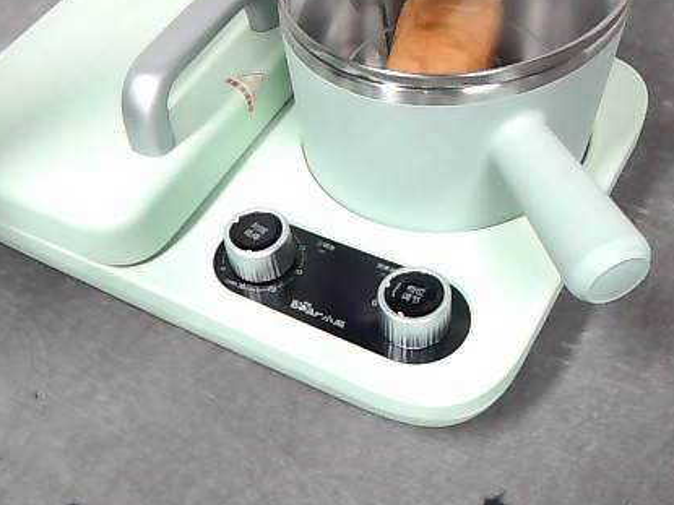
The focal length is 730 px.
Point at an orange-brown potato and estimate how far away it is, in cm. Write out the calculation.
Pixel: (450, 26)
Edge pixels: (398, 21), (500, 28)
Size in the image = √((500 - 398)² + (28 - 21)²) = 102 px
Actual size ≈ 4.5 cm
Distance from the camera = focal length · actual size / size in the image = 730 · 4.5 / 102 = 32.2 cm
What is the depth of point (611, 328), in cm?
38.9
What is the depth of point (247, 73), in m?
0.405
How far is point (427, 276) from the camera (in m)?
0.332
